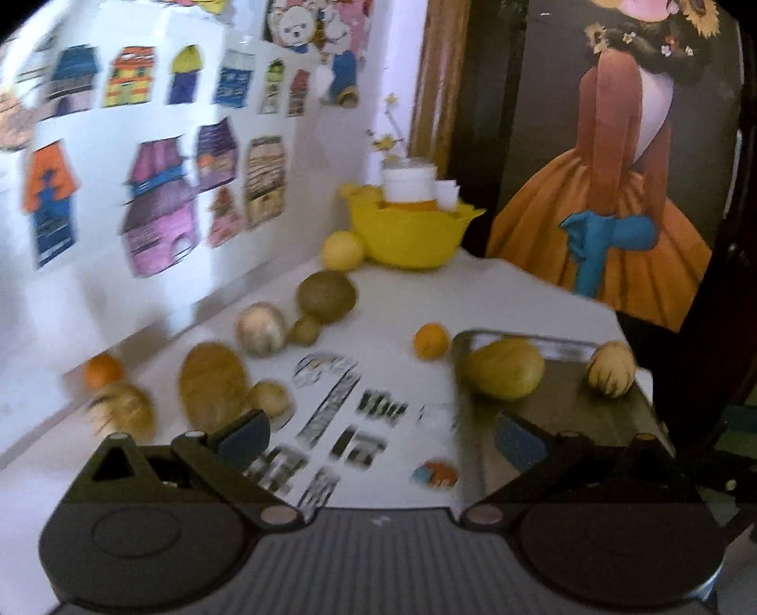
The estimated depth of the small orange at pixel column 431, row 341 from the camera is 32.8 centimetres.
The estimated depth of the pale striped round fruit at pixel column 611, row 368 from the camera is 28.5 centimetres.
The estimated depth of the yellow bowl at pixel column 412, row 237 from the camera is 47.1 centimetres.
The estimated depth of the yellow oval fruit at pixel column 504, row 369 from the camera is 27.4 centimetres.
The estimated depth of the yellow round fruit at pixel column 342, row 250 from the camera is 47.0 centimetres.
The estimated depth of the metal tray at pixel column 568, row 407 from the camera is 29.3 centimetres.
